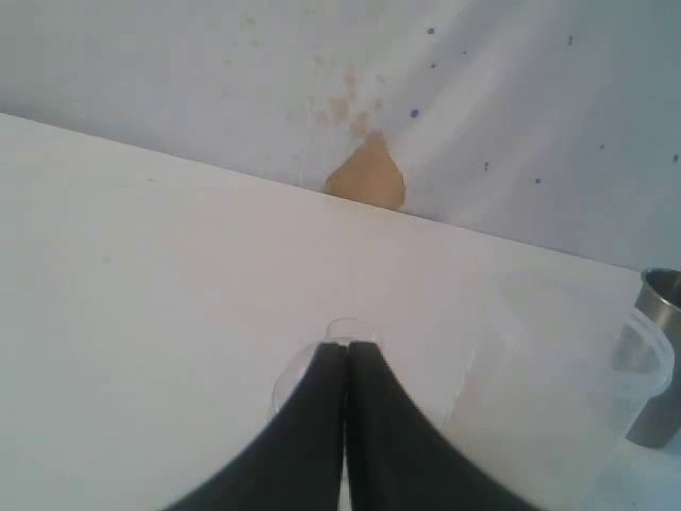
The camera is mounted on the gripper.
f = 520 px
Query: What depth would a depth sensor at the camera report for the spot at <50, 301>? Answer in inches. A rough figure will do.
Result: 16 in
Query: How far away from the viewer does the cap seen at <347, 327> sit? Answer in inches. A rough figure will do.
Result: 18 in
Query: Range to the spot at <378, 113>? Answer in inches. A rough figure will do.
Result: 26 in
Query: Out of the spot at <137, 179> and the spot at <20, 315>, which is closer in?
Result: the spot at <20, 315>
Query: Taking depth into account, what's the distance between the spot at <378, 113> and the cap seen at <347, 327>? Answer in inches. A rough figure will do.
Result: 12 in
